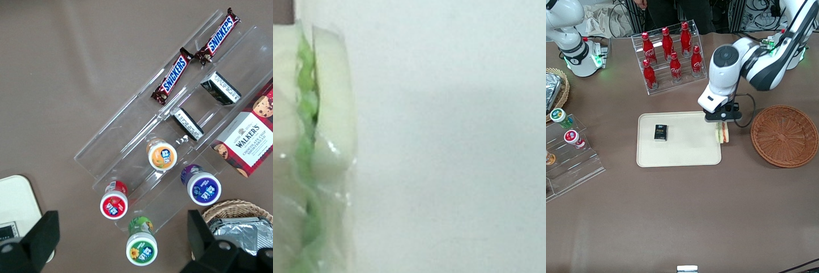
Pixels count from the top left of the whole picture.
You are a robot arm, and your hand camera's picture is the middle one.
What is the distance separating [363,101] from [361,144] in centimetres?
2.6

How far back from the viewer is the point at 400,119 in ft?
1.002

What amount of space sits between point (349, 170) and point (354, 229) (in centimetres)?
18.9

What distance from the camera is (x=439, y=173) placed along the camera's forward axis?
312 millimetres

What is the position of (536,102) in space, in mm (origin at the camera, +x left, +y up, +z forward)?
(-74, 20, 313)

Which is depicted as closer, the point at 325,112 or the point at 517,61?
the point at 325,112

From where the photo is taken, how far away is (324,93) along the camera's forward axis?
134 millimetres

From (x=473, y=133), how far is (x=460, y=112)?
0.049ft

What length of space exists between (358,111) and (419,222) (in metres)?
0.078

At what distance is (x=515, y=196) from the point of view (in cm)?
31.8

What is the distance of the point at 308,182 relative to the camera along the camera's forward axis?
12.3 centimetres

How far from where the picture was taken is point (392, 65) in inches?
11.86

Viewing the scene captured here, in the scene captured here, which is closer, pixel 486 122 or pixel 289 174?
pixel 289 174

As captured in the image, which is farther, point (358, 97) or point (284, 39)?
point (358, 97)

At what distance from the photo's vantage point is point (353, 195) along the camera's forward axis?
0.308 meters

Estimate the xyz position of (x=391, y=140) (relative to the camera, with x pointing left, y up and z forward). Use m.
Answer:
(0.012, -0.002, 0.306)

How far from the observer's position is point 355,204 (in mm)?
308
